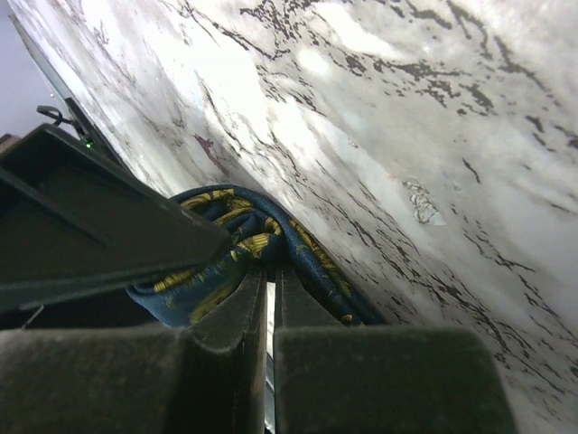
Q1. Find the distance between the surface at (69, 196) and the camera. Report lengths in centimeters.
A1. Somewhere near 12.7 centimeters.

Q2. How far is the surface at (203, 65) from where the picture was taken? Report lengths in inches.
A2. It's 4.8 inches away.

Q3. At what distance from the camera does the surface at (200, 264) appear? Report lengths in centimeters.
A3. 11.7 centimeters or so.

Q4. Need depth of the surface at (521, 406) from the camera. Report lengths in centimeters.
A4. 8.5 centimeters, roughly.

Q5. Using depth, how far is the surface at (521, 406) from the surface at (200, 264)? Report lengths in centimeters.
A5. Roughly 9.6 centimeters.

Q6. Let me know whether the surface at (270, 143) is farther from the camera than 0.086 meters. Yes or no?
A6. yes

